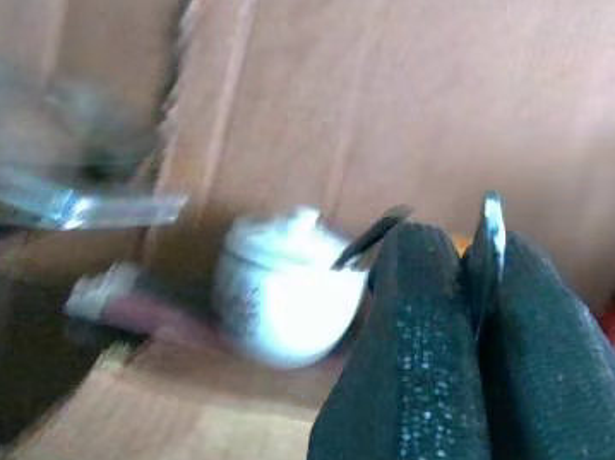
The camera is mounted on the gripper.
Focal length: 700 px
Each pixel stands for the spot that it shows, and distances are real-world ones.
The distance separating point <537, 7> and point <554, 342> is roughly 58.5 cm.
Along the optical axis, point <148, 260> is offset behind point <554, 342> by 60.1 cm.
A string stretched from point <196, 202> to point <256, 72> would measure 13.1 cm.
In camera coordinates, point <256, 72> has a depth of 63.1 cm.
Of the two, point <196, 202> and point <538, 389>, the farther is point <196, 202>.
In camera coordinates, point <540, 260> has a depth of 8.3 cm.
